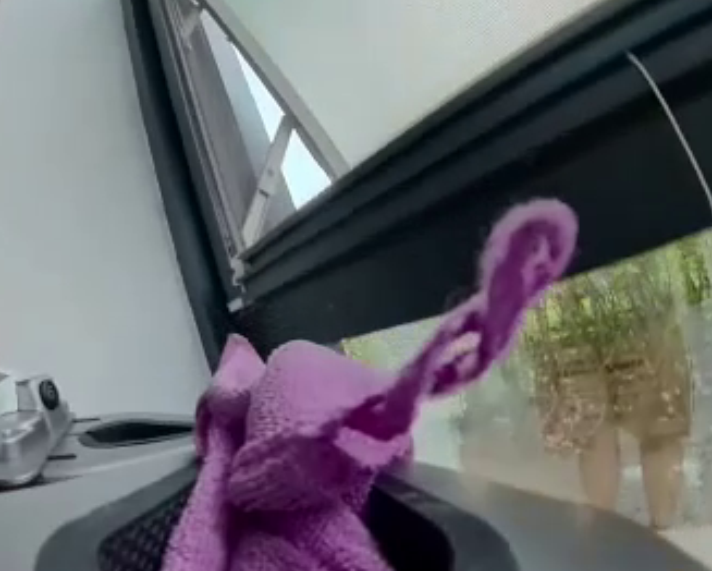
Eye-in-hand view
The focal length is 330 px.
(1) What distance separates the point at column 351, row 131 from the cloth near column 284, row 554? Answer in meters. Return JSON.
Solution: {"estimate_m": 0.420}
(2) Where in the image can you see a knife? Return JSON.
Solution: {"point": null}
(3) The point at column 347, row 134 is how far from the camera? Answer in meters. Return JSON.
Solution: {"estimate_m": 0.400}
